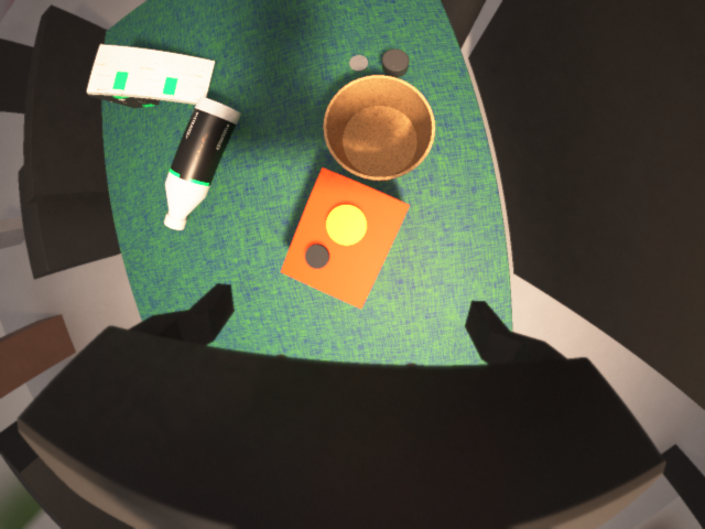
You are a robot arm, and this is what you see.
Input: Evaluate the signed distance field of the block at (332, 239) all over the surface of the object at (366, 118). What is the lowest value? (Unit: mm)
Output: 6
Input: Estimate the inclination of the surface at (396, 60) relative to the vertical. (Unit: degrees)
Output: 90
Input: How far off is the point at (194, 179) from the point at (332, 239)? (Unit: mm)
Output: 185
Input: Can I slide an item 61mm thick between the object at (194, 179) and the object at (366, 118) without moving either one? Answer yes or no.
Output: yes
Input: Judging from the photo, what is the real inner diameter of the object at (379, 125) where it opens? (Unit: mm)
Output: 99
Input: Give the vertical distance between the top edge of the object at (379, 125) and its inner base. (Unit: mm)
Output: 71
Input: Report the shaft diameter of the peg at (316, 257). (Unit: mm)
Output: 24
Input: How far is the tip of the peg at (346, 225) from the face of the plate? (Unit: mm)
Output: 6
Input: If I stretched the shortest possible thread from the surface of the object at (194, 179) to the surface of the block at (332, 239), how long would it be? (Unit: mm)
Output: 136
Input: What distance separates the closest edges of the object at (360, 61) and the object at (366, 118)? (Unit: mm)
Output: 49
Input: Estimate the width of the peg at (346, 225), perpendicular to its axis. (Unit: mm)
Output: 38
